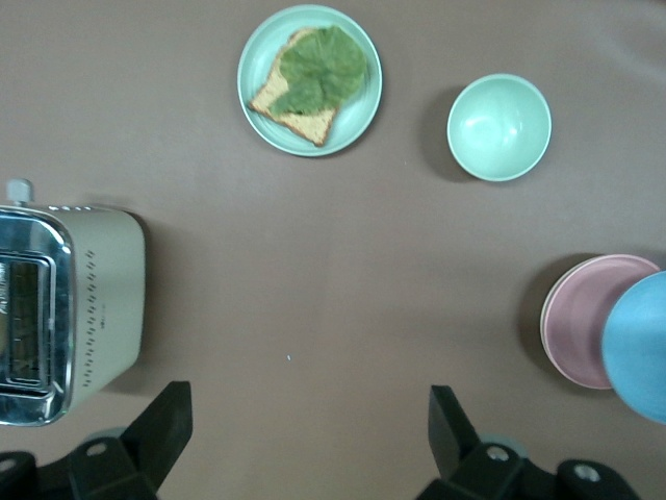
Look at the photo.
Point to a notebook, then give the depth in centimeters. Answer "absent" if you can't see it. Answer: absent
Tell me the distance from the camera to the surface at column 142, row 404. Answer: The surface at column 142, row 404 sits about 63.6 centimeters away.
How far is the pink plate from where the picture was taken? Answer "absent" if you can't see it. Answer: Estimated at 57.4 centimeters.
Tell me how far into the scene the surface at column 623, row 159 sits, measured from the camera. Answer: It's 57.1 centimeters away.
